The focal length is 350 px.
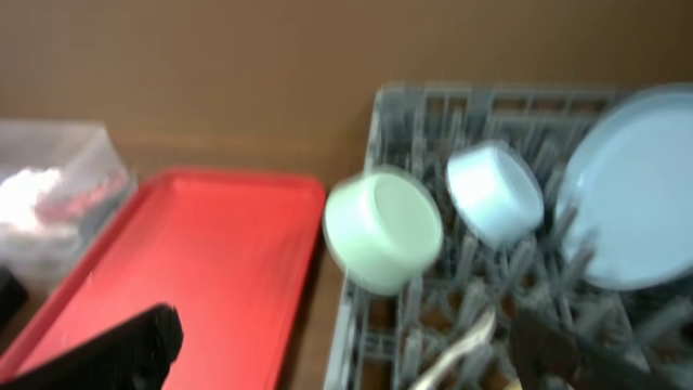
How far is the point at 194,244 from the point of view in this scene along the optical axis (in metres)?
0.474

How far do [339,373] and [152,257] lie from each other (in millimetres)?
329

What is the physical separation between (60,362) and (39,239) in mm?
517

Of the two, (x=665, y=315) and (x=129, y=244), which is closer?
(x=665, y=315)

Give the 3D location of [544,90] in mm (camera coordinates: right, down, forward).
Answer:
(284, -146, 492)

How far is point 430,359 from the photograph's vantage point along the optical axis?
1.084ft

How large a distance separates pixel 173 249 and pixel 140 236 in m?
0.063

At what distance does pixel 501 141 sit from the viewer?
0.533 meters

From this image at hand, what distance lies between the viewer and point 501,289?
380 mm

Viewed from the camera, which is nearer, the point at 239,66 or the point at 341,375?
the point at 341,375

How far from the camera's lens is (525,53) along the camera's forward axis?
0.470 meters

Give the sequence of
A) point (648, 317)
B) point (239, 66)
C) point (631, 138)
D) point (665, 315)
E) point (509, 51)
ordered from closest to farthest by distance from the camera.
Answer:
point (665, 315) < point (648, 317) < point (631, 138) < point (509, 51) < point (239, 66)

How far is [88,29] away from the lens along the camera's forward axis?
21.42 inches

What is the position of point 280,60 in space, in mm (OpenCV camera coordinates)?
(-94, -203, 532)

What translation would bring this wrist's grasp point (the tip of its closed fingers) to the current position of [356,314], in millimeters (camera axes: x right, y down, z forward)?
(12, 74, 221)

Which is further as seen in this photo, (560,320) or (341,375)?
(560,320)

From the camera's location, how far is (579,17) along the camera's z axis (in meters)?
0.431

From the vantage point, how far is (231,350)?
0.370 meters

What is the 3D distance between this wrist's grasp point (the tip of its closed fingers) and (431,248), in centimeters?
23.5

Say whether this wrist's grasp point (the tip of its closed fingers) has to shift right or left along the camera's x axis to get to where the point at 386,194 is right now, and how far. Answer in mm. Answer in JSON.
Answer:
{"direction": "right", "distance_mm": 39}

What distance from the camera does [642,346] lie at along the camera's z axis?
12.36 inches

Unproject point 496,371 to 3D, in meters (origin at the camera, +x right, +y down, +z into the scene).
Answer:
(0.147, 0.169, 0.334)

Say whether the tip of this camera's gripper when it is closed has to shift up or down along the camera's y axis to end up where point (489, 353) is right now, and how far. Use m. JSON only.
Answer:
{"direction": "down", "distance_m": 0.086}

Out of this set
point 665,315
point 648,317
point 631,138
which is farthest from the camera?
point 631,138

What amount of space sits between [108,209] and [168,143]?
0.175 meters

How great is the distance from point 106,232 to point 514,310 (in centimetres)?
53.0

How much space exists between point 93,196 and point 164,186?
95 mm
